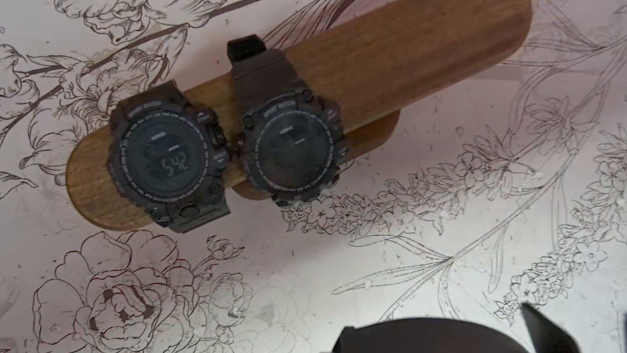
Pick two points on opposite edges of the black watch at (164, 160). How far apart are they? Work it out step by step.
Real size ≈ 5.1 cm
Edges: (114, 181), (224, 137)
Size in pixels = √((224 − 114)² + (181 − 137)²) = 118 px
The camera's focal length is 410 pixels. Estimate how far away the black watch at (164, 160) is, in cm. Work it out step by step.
Distance = focal length × real size ÷ size in pixels = 410 × 5.1 ÷ 118 = 17.7 cm
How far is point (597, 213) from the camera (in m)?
0.29
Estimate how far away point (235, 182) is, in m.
0.21
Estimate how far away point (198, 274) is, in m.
0.28
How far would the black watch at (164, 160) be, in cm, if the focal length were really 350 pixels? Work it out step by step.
Distance = focal length × real size ÷ size in pixels = 350 × 5.1 ÷ 118 = 15.1 cm
